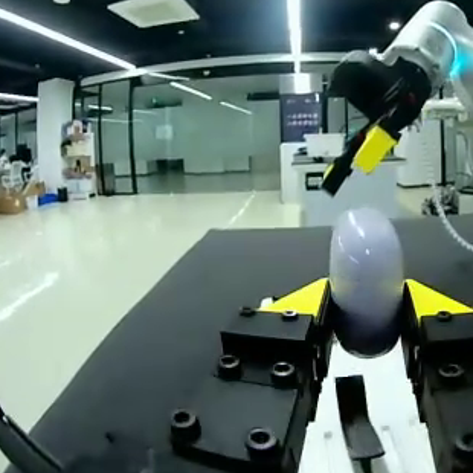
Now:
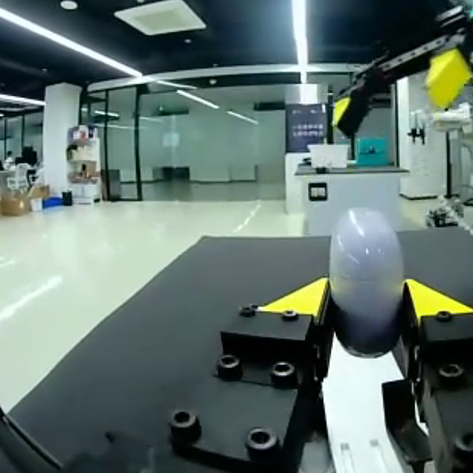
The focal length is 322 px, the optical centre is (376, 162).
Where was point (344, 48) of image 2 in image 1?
[338, 36]
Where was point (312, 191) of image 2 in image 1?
[308, 181]
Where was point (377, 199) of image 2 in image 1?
[374, 190]
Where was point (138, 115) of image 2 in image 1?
[131, 108]
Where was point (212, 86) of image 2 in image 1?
[206, 77]
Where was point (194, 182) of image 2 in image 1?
[188, 174]
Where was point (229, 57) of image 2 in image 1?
[223, 47]
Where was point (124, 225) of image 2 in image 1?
[119, 219]
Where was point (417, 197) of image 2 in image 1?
[412, 185]
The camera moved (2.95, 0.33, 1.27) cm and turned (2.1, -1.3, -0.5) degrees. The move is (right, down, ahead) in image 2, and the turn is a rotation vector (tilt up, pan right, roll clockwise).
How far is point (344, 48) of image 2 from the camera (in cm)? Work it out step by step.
Same point in image 1: (338, 36)
Lens distortion: too large to triangulate
Depth by eye ≈ 482.9 cm
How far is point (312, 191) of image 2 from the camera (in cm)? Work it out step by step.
Same point in image 1: (308, 181)
Lens distortion: small
Without the rotation = (308, 181) rotated by (-2.1, 1.3, 0.5) degrees = (315, 192)
Parallax in x = 315 - 312 = 3 px, too small to triangulate
Depth by eye ≈ 250.6 cm
